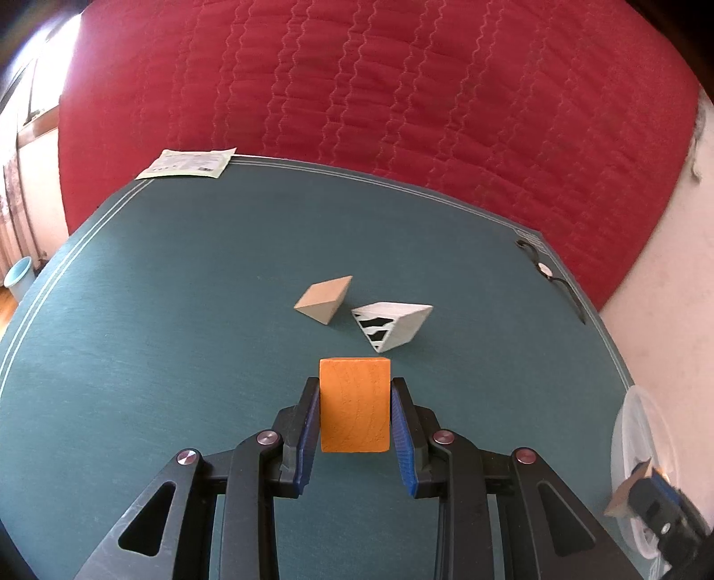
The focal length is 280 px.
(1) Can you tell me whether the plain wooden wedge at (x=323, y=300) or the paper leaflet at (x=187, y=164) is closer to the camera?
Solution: the plain wooden wedge
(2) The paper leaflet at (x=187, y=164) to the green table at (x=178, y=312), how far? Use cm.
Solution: about 29.6 cm
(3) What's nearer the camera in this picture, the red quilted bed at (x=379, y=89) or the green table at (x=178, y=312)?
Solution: the green table
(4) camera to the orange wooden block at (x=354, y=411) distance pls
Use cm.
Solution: about 10.9 cm
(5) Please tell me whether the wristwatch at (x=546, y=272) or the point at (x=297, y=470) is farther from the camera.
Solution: the wristwatch at (x=546, y=272)
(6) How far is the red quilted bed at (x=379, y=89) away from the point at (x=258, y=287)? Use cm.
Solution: about 38.1 cm
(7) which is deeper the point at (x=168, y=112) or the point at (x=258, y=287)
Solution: the point at (x=168, y=112)
